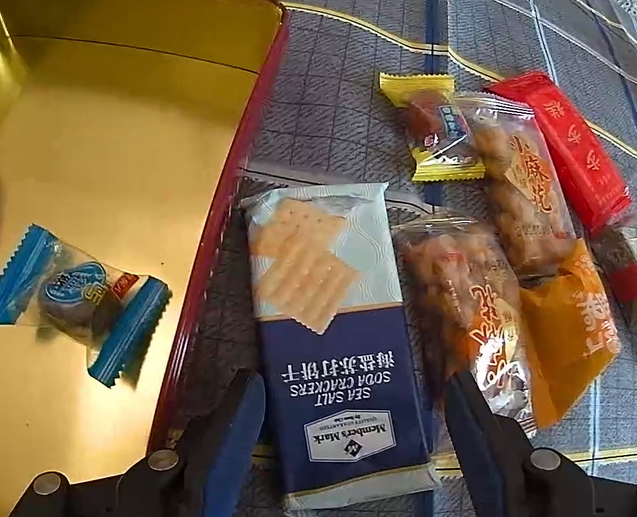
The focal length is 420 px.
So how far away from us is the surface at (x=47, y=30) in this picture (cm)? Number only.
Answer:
16.1
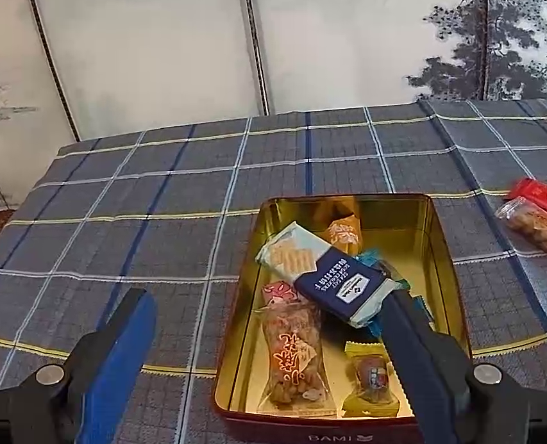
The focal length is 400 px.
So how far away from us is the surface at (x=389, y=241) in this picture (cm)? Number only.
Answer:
40.3
